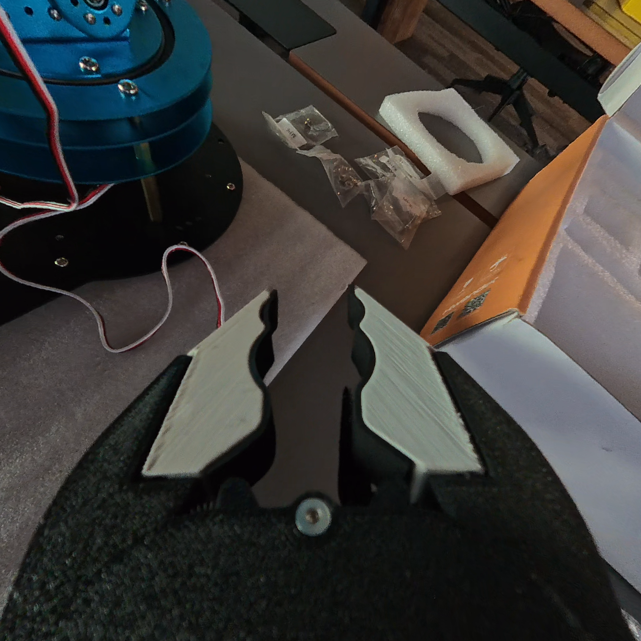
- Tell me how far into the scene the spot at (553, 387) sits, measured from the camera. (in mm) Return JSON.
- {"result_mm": 134}
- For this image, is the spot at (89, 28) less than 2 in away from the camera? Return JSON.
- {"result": false}
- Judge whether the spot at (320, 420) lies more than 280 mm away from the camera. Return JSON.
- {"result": false}
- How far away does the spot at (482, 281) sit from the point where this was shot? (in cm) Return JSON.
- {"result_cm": 18.0}
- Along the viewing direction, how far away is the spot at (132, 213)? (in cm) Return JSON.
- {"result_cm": 16.9}
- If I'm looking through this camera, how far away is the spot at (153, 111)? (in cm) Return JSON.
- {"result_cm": 11.5}
